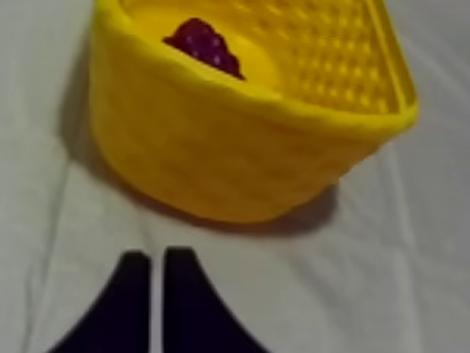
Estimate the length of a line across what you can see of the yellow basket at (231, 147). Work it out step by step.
Physical size ≈ 16.0 cm
Edges: (95, 8), (401, 130)
Size in the image = √((401 − 95)² + (130 − 8)²) = 329 px
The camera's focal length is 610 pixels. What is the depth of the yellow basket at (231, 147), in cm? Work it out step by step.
Depth = focal length × physical size ÷ size in the image = 610 × 16.0 ÷ 329 = 29.7 cm
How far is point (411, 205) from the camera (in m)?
0.42
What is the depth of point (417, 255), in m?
0.39
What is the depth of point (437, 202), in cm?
43.4
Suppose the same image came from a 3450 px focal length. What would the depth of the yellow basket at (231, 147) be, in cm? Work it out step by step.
Depth = focal length × physical size ÷ size in the image = 3450 × 16.0 ÷ 329 = 167.8 cm
